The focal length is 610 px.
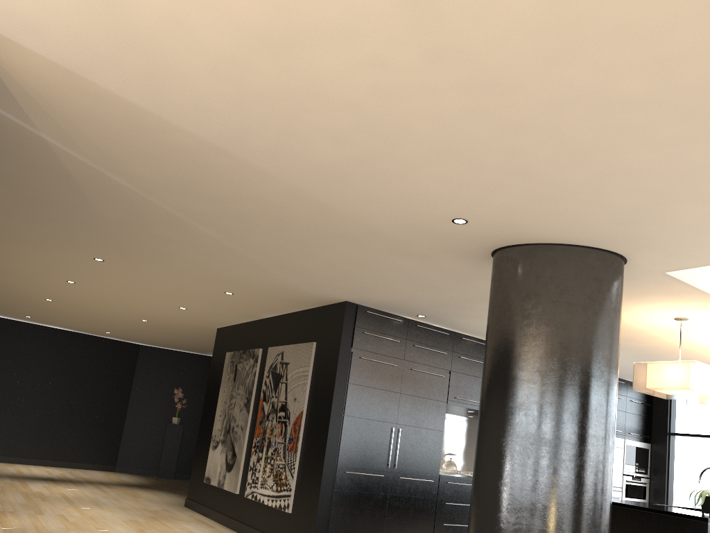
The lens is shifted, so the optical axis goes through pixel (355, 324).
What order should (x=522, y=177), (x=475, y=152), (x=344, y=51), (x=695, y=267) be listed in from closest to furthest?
(x=344, y=51)
(x=475, y=152)
(x=522, y=177)
(x=695, y=267)

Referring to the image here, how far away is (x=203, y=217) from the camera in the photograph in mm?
4530

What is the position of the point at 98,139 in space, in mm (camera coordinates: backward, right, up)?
(-3451, -1449, 1048)

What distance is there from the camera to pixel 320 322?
6942mm

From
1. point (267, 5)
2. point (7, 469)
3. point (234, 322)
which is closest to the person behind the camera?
point (267, 5)

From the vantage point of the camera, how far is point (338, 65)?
8.12 ft

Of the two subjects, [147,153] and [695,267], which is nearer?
[147,153]

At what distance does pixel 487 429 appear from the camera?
407cm

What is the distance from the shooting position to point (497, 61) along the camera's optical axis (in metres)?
2.32

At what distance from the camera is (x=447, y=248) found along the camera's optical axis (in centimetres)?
449

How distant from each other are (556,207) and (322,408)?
3683 millimetres

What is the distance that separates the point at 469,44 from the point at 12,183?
11.7ft

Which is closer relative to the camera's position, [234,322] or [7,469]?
[234,322]

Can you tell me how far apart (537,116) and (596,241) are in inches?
61.9

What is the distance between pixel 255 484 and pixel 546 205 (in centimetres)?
515

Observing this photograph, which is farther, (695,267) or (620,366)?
(620,366)

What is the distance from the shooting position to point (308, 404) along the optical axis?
678cm

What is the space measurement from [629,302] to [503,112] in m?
3.19

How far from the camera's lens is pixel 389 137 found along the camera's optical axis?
300 centimetres

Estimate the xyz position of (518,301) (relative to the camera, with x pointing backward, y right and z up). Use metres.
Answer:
(-4.12, 1.10, 0.16)

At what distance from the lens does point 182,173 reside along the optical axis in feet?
12.4

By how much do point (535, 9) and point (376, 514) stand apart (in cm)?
547

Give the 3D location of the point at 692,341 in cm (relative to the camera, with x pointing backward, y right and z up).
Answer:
(-633, 349, -17)
